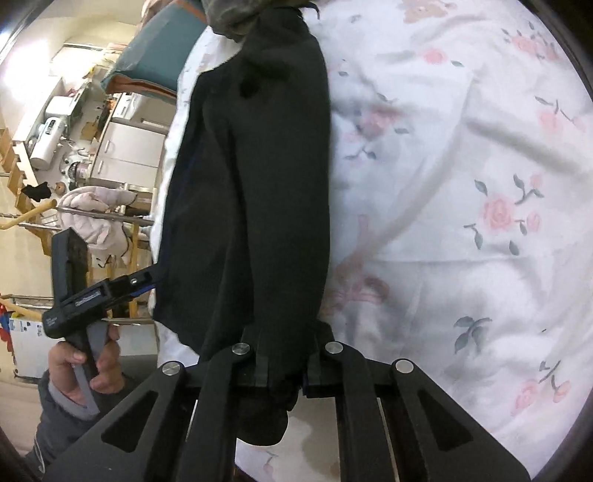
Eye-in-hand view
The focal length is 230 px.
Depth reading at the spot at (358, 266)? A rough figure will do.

About 0.12 m.

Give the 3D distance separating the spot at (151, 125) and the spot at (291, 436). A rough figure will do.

About 2.75 m.

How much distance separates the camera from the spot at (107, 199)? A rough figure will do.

About 1.07 m.

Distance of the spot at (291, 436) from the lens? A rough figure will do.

About 0.13 m.

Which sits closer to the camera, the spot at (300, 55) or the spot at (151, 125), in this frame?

The spot at (300, 55).

